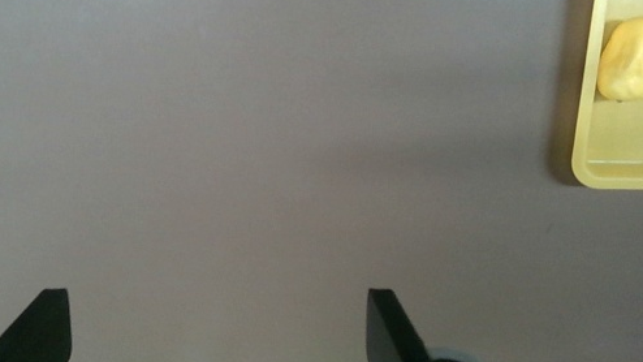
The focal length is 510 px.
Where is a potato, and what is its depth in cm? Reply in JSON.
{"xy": [630, 59], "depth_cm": 53.8}
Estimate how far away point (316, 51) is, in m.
0.596
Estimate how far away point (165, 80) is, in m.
0.617
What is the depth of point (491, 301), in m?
0.645
